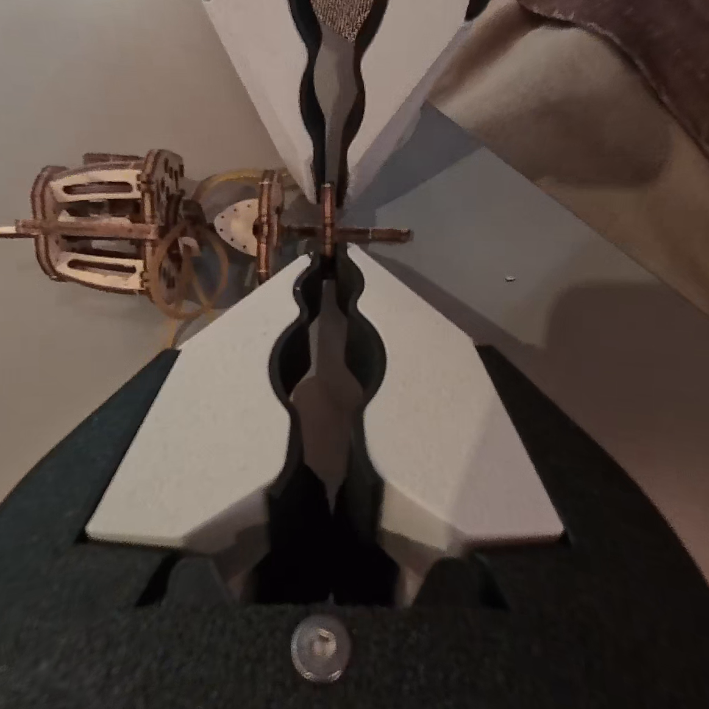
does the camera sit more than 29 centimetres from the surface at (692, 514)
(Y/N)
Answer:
N
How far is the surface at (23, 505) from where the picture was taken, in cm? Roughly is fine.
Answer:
7
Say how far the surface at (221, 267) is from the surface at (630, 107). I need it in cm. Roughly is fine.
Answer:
20
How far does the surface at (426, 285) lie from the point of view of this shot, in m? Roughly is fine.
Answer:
0.16
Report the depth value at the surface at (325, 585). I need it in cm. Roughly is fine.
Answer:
15
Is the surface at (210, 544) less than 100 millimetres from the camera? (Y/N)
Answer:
Y
